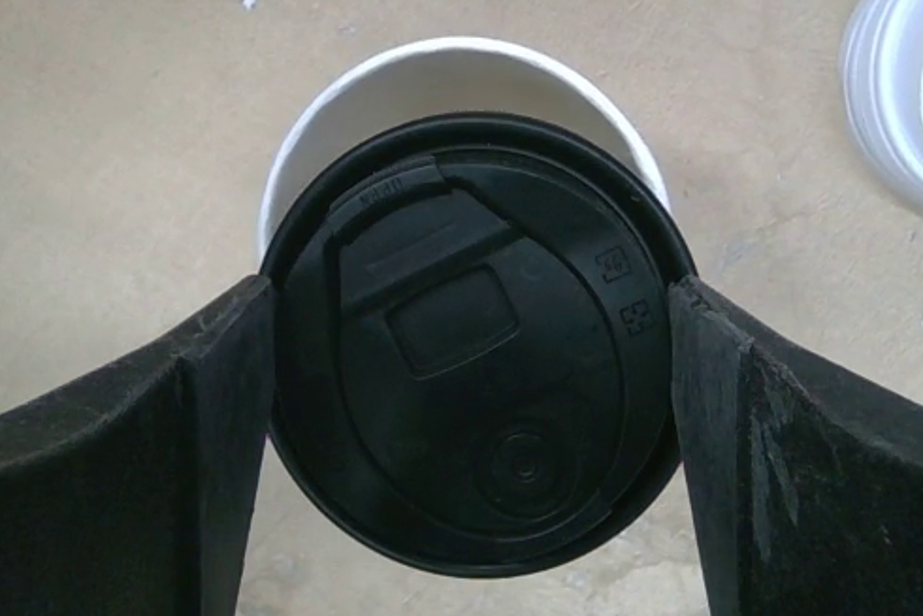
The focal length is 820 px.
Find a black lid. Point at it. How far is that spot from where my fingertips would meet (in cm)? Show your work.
Where the fingertips would meet: at (473, 293), depth: about 15.0 cm
Black lid: at (475, 262), depth: about 14.5 cm
Ahead = object depth - fingertip depth = 14.5 - 15.0 = -0.5 cm
Right of the fingertips: about 0.0 cm
Down from the fingertips: about -0.6 cm
Straight-line distance = sqrt(ahead^2 + right^2 + down^2) = sqrt((-0.5)^2 + 0.0^2 + (-0.6)^2) = 0.8 cm
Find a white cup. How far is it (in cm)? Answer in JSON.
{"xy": [453, 74], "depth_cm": 17.4}
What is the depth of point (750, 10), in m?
0.27
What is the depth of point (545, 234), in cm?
14.4
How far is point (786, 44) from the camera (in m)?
0.27
